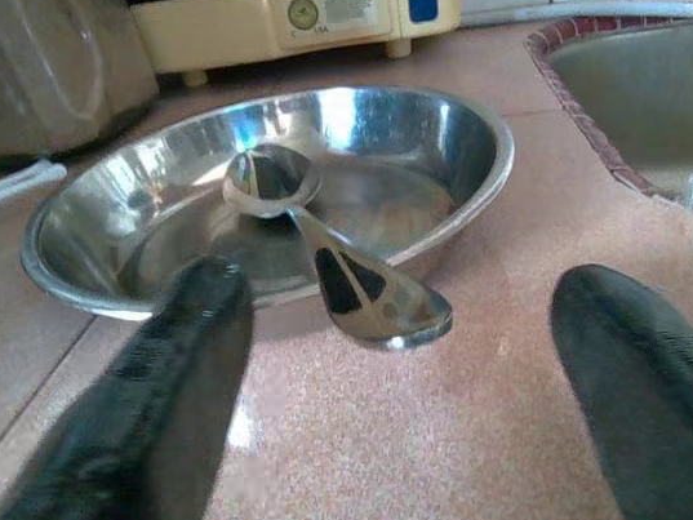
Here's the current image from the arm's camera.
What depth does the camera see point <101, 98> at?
roughly 30.3cm
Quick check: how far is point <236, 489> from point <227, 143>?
roughly 15.7cm
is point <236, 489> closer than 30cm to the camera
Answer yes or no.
yes
